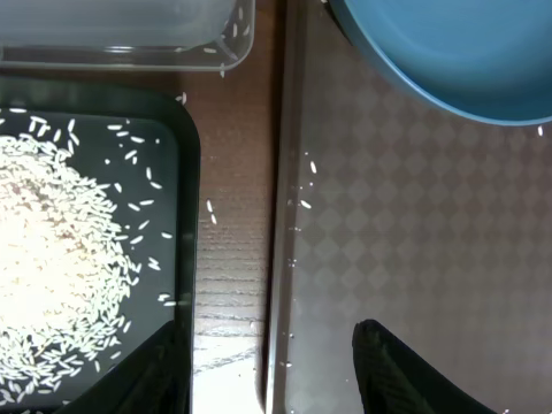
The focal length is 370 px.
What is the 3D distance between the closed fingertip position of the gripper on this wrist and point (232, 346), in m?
0.14

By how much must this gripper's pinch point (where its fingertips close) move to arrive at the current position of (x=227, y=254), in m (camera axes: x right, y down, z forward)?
(-0.025, -0.007, 0.118)

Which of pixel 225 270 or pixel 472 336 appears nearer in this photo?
pixel 225 270

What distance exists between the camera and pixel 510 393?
10.63 inches

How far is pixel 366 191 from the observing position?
224 mm

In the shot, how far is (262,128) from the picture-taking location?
0.21 meters

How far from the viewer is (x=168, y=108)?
0.626ft

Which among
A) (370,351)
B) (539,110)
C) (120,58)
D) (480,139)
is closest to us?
(370,351)

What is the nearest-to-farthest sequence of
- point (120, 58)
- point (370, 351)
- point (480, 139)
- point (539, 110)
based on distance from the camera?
1. point (370, 351)
2. point (120, 58)
3. point (539, 110)
4. point (480, 139)

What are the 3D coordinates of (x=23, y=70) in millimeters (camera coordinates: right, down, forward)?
(-122, -66, 176)

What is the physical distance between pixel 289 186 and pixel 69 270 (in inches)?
4.93

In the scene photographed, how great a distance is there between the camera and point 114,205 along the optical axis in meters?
0.19

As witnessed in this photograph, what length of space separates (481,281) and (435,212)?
0.201ft

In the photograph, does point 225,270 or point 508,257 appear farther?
point 508,257

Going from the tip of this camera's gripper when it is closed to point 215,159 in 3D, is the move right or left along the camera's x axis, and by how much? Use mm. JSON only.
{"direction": "left", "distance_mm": 30}

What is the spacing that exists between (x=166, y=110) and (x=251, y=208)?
69 mm

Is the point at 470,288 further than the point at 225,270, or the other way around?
the point at 470,288

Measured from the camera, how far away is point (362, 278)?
231 mm

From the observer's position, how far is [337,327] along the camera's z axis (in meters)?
0.23

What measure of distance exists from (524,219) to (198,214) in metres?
0.21

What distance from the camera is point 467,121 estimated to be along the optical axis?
0.766 ft

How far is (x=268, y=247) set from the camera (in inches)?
8.56

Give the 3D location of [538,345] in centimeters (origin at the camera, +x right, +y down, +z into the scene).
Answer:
(18.9, 10.0, 27.0)

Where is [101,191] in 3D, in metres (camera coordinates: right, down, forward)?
(-0.090, -0.008, 0.190)

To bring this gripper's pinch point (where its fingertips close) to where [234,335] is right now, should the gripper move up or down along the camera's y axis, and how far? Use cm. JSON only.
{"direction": "down", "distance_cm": 4.2}

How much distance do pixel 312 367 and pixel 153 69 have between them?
0.639 ft

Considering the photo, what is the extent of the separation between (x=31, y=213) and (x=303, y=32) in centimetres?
17.0
